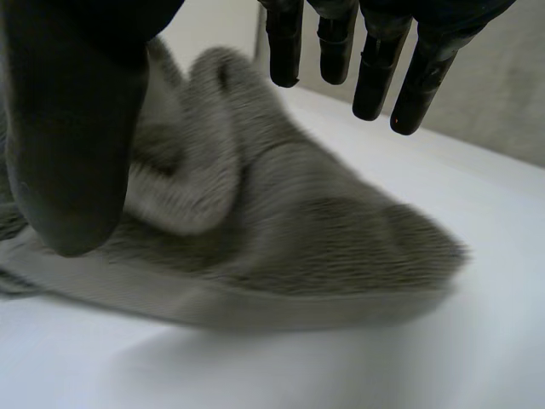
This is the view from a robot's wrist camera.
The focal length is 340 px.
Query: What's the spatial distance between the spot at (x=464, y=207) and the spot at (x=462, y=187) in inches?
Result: 2.1
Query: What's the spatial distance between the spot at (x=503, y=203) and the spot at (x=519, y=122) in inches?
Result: 7.5
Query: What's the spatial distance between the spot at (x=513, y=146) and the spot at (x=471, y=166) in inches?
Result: 3.9
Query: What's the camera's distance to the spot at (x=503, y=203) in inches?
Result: 15.4
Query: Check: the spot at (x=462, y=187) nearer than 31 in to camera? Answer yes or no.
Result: yes
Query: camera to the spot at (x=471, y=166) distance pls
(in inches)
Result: 18.7
